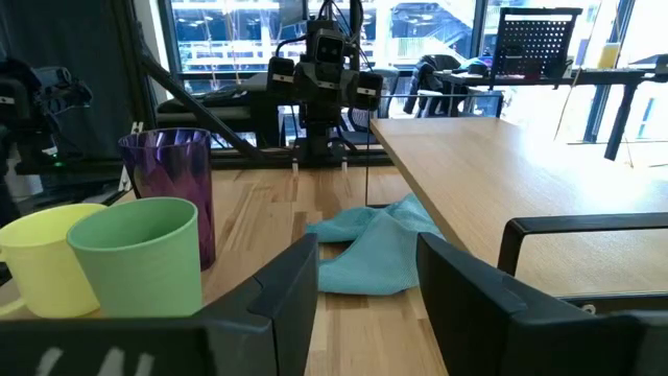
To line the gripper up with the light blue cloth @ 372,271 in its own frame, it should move 2.3cm right and 15.8cm down.
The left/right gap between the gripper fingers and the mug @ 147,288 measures 14.7cm left.
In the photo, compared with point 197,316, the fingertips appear higher.
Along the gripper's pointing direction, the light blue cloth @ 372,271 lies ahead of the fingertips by 22.0cm.
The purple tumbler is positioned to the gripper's left.
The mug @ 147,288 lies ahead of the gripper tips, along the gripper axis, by 10.2cm.
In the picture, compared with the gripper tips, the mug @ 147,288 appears lower.
